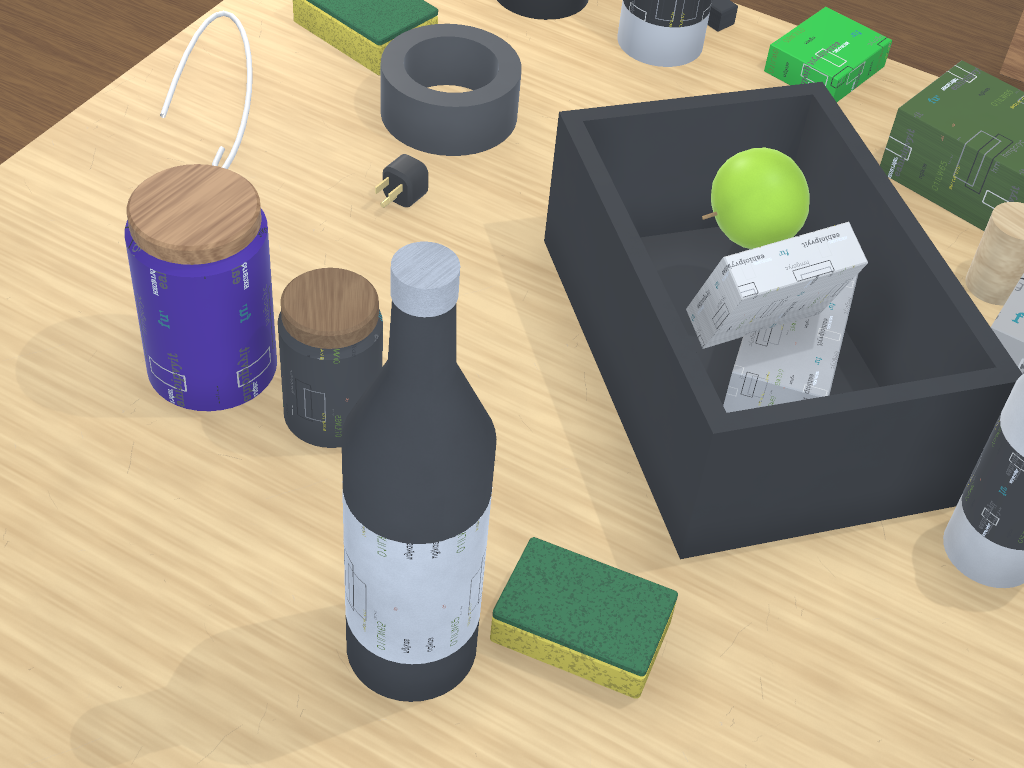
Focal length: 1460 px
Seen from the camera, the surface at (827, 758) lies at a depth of eighty-two centimetres.
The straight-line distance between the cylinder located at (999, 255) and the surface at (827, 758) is forty-two centimetres.
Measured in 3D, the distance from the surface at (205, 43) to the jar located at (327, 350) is forty-seven centimetres.
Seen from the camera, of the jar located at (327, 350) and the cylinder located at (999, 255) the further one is the cylinder.
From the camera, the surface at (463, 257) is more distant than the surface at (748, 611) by twenty centimetres.
